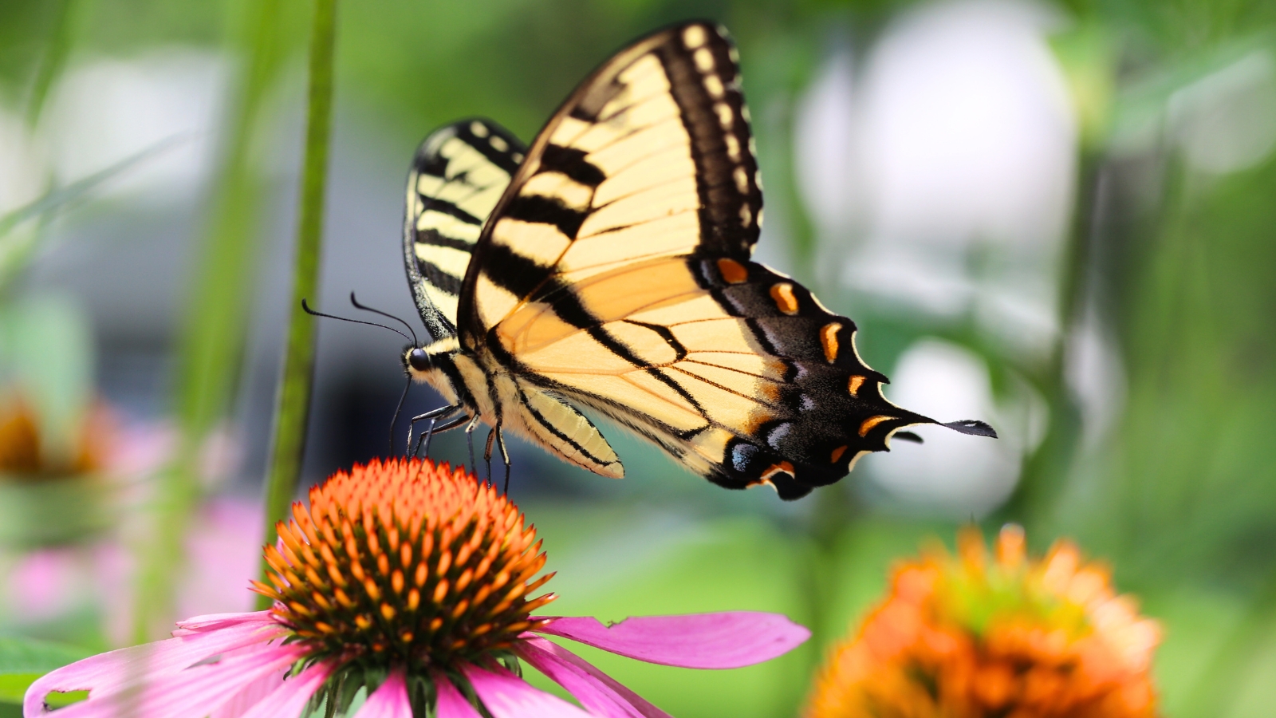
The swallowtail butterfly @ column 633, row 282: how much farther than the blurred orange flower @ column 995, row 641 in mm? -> 64 mm.
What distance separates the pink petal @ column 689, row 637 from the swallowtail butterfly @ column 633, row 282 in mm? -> 71 mm.
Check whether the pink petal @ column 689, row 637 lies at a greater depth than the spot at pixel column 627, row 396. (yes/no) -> No.
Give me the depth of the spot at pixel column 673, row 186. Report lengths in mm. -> 209 mm.
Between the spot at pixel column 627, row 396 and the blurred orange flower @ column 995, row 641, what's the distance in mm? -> 83 mm.
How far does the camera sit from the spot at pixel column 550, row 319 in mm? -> 219 mm.
